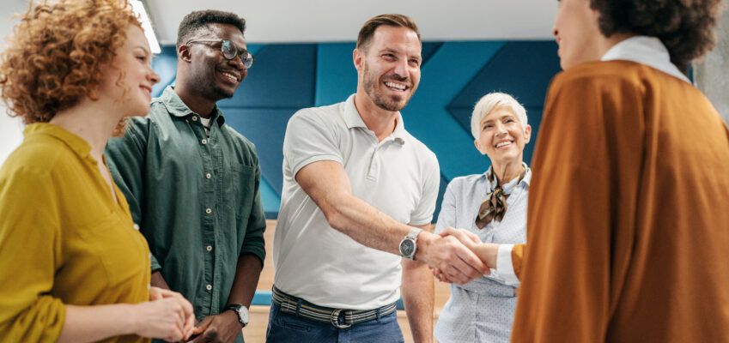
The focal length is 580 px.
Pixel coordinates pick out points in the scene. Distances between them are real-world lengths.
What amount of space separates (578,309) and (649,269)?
0.13 metres

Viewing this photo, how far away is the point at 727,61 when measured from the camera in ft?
8.39

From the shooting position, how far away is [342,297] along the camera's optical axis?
1.84 metres

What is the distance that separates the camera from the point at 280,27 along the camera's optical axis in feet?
13.4

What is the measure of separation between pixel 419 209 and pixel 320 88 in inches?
91.1

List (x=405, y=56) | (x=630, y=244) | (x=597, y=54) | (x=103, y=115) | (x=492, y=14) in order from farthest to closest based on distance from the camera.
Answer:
(x=492, y=14), (x=405, y=56), (x=103, y=115), (x=597, y=54), (x=630, y=244)

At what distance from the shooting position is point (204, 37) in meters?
1.87

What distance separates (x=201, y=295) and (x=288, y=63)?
291 cm

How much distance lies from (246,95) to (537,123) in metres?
2.14

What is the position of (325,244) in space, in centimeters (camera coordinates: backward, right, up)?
(-188, -12, -24)

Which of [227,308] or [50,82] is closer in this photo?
[50,82]

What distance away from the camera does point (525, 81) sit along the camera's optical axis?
426 cm

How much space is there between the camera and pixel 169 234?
1598mm

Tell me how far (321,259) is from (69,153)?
949 millimetres

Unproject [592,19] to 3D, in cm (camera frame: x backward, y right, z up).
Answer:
(-97, 38, 25)

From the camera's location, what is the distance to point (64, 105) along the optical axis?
112 centimetres

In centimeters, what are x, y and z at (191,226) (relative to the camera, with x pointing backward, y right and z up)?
(-161, -48, -15)

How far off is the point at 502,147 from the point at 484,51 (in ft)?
6.92

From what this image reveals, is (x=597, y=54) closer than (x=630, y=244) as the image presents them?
No

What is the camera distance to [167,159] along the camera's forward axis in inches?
63.8

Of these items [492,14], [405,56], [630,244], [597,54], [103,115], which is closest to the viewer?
[630,244]

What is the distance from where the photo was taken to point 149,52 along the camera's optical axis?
4.17 feet

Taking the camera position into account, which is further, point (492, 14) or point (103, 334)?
point (492, 14)
